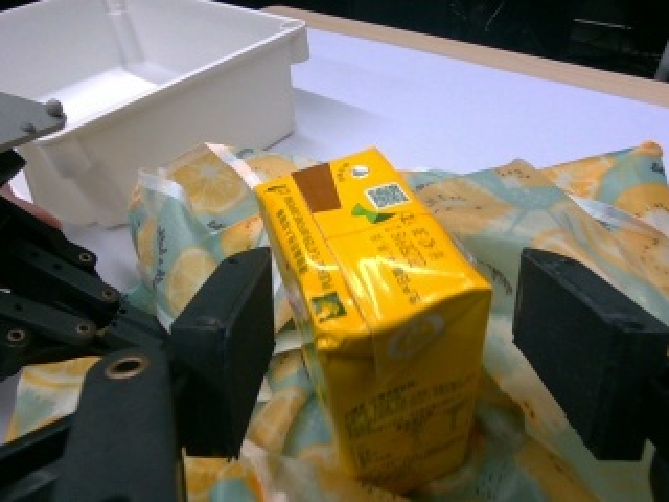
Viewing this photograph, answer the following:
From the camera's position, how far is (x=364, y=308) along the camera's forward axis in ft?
0.320

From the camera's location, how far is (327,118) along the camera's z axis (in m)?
0.384

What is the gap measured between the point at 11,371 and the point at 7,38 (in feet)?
1.291

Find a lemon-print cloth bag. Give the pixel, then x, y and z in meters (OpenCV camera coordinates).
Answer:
(634, 210), at (0.137, -0.019, 0.201)

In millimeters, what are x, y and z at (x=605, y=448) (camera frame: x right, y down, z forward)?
(44, 32, 71)

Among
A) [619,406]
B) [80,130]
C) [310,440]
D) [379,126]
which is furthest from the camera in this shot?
[379,126]

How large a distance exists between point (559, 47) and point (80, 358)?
1774mm

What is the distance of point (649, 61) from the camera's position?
1596mm

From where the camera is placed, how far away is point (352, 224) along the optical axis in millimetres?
116

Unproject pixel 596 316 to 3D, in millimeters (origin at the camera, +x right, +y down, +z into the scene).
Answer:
(42, 11, 71)

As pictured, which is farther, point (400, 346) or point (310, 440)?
point (310, 440)

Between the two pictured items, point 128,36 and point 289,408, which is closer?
point 289,408

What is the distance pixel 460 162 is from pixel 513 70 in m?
0.170

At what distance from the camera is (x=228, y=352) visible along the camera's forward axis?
0.070 m

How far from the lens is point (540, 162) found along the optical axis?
1.005 ft

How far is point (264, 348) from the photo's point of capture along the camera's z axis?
9.2 centimetres

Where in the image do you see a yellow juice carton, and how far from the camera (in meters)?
(383, 314), 0.096 meters

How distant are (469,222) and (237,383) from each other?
0.308 ft

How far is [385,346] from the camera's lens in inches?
3.88
